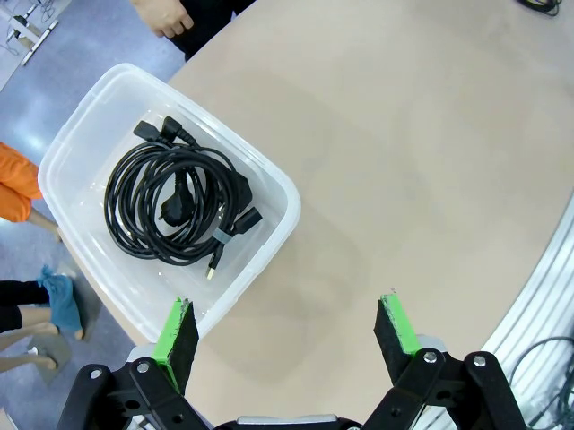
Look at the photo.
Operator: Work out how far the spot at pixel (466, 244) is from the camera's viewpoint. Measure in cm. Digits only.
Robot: 36.1
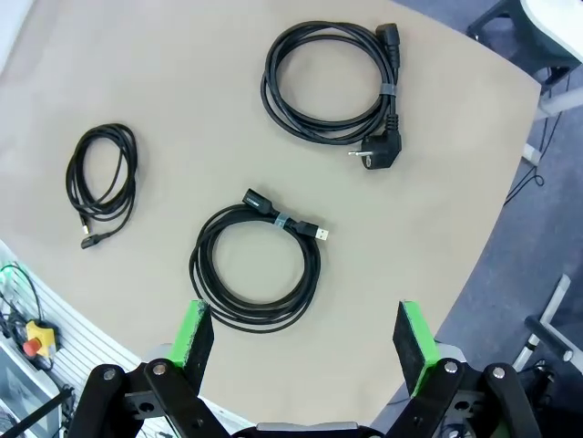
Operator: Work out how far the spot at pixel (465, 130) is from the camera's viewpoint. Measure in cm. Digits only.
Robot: 33.4
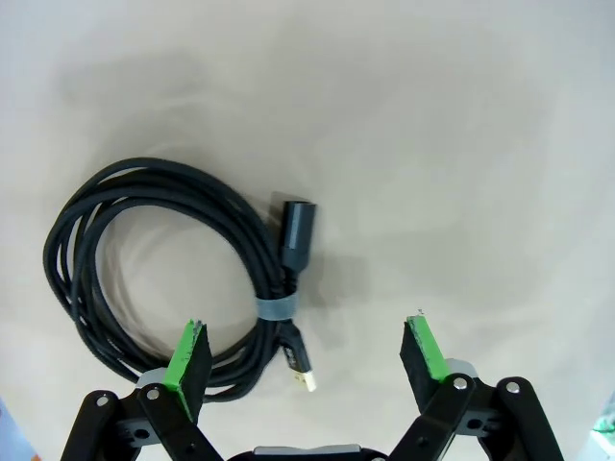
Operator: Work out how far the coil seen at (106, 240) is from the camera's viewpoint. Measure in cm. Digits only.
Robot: 16.8
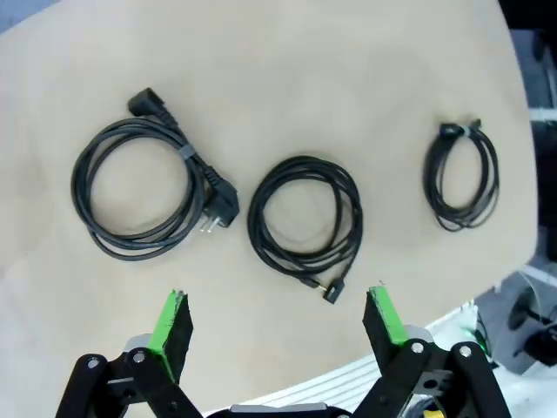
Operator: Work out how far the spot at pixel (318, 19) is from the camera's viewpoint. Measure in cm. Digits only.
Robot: 33.2
